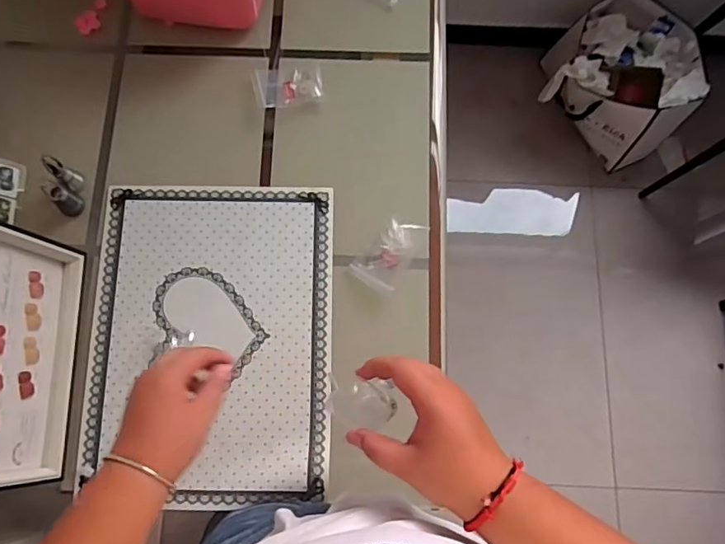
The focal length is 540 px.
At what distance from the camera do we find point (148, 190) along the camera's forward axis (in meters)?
0.684

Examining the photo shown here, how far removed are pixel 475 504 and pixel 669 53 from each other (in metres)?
1.328

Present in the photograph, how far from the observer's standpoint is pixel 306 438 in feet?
2.039

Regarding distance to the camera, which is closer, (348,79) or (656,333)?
(348,79)

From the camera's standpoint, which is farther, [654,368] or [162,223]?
[654,368]

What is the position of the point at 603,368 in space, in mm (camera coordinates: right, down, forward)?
(604, 243, 1403)

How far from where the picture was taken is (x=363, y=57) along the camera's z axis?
76.6 centimetres

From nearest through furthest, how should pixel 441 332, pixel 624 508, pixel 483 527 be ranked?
pixel 483 527, pixel 441 332, pixel 624 508

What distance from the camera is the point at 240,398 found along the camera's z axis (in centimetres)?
63.1

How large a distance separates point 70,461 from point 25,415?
79mm

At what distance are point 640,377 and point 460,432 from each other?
1169 mm

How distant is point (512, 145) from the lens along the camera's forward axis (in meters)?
1.582

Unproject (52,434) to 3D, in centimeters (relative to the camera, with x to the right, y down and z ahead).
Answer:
(-35.9, 18.8, 59.1)

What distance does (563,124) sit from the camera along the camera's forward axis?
1500mm

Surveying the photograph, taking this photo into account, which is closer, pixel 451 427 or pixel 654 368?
pixel 451 427

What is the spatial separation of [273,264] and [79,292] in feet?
0.794

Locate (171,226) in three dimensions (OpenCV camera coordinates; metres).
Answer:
(-0.247, -0.059, 0.676)

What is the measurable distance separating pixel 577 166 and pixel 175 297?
123.8cm

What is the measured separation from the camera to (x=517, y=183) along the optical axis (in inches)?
62.90

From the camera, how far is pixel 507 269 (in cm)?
153.8

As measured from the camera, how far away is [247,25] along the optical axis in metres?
0.737

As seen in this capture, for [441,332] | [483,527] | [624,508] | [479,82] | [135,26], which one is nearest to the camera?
[483,527]

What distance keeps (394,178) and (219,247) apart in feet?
0.794
